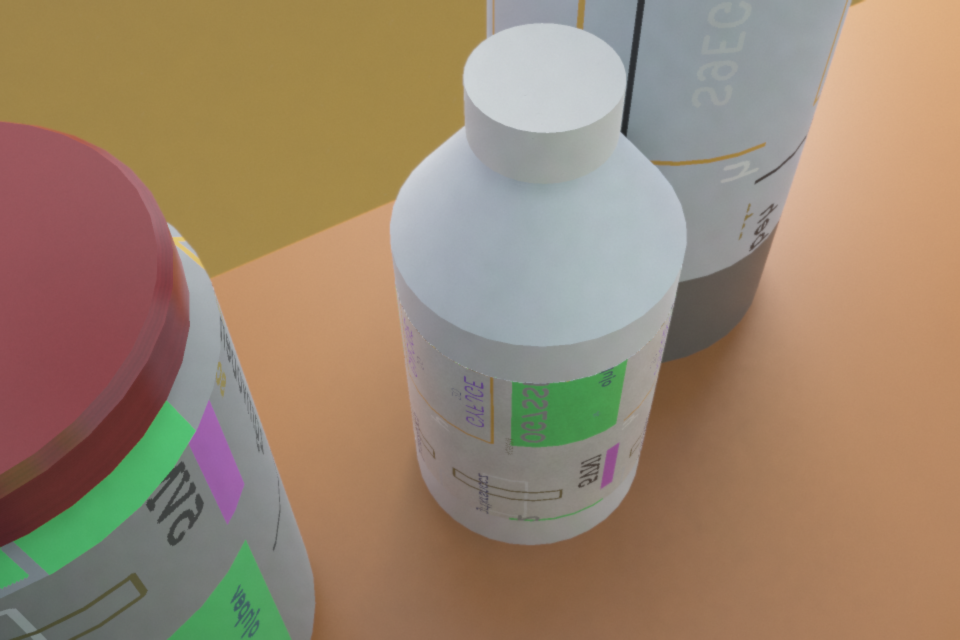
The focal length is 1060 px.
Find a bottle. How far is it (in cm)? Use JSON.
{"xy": [535, 290], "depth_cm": 20.7}
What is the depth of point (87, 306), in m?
0.159
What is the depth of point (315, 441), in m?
0.307
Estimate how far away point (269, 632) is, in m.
0.232
